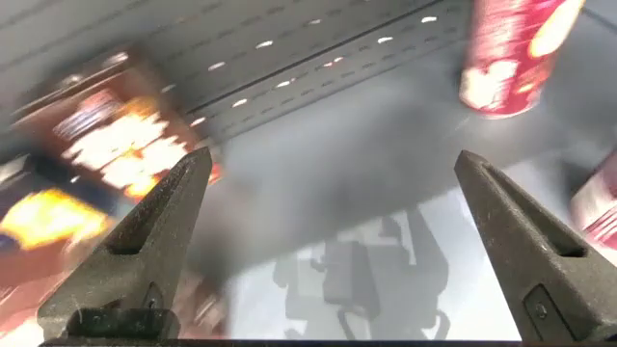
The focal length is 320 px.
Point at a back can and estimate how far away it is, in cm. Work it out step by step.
Position in the image: (510, 48)
Edge pixels: (469, 47), (554, 61)
Size in pixels = sqrt((554 - 469)^2 + (61 - 47)^2) = 86 px
Real size ≈ 6.5 cm
Distance from the camera = focal length * real size / size in pixels = 320 * 6.5 / 86 = 24.2 cm
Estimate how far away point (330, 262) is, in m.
0.263
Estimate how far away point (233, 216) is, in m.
0.309
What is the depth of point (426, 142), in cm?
30.1
